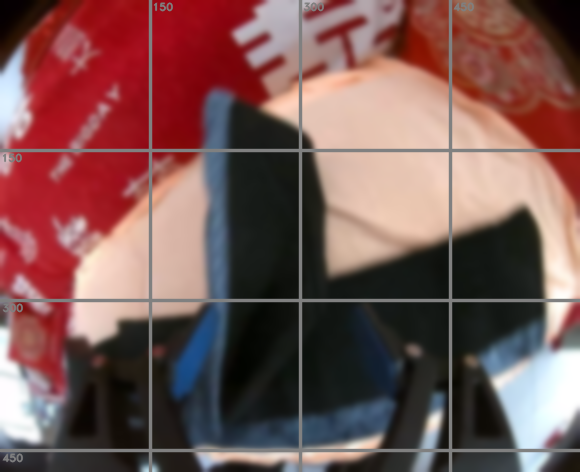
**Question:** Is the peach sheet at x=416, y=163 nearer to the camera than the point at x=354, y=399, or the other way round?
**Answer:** The point at x=354, y=399.

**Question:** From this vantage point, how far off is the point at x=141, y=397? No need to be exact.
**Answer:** ~5 cm.

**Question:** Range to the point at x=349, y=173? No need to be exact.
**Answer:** ~23 cm.

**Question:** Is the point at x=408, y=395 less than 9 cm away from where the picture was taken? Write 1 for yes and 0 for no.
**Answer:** 1

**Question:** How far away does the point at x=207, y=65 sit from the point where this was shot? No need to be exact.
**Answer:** ~27 cm.

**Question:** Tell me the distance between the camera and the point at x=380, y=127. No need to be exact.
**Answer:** ~24 cm.

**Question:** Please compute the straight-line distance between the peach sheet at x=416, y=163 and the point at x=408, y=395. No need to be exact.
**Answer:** ~23 cm.

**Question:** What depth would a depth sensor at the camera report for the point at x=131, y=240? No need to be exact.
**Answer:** ~43 cm.

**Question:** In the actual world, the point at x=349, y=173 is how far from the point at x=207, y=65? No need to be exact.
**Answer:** ~31 cm.

